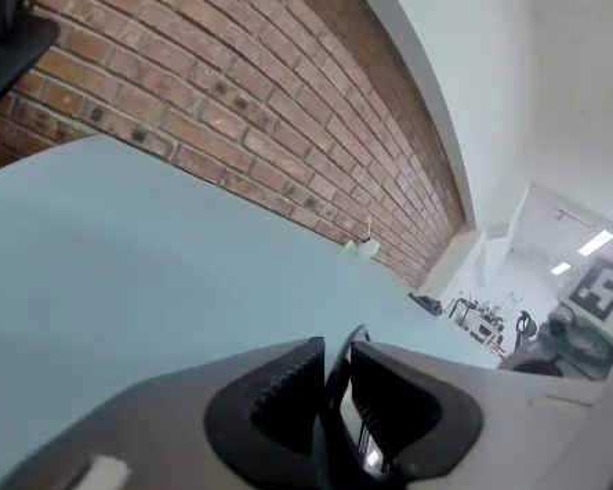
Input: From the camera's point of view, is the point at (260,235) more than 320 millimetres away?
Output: Yes.
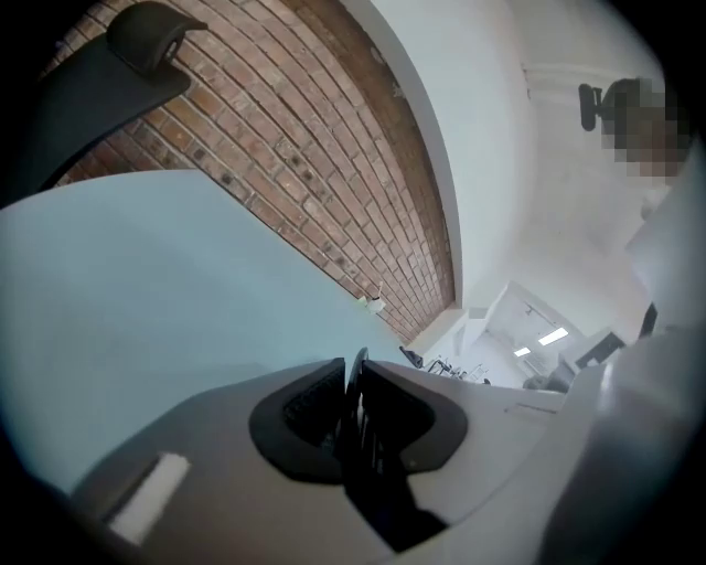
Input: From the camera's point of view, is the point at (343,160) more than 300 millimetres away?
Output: Yes.
